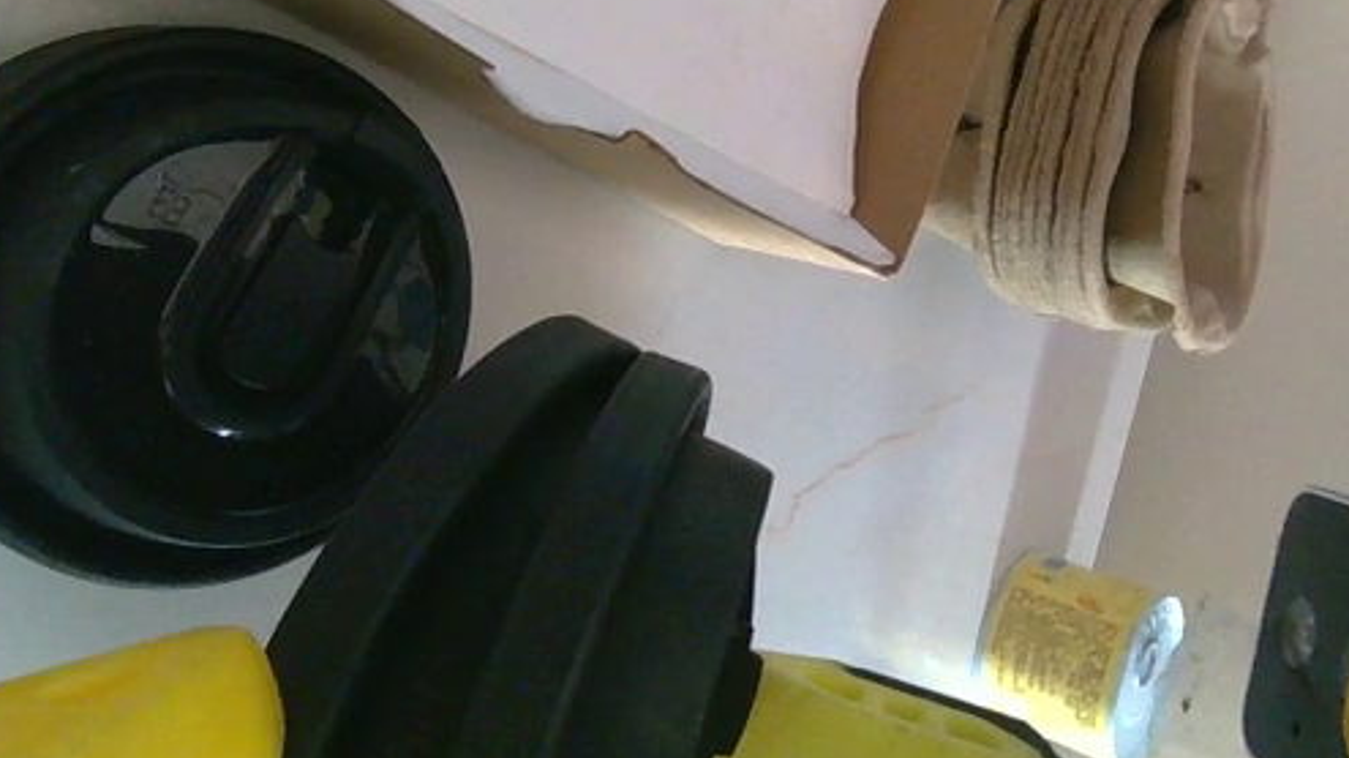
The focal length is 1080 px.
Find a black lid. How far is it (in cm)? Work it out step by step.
Pixel: (194, 254)
Edges: (193, 31), (193, 582)
Apparent size = 582 - 31 = 551 px
Real size ≈ 8.5 cm
Depth = focal length * real size / apparent size = 1080 * 8.5 / 551 = 16.7 cm
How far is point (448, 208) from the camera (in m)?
0.189
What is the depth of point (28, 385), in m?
0.140
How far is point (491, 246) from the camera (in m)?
0.231
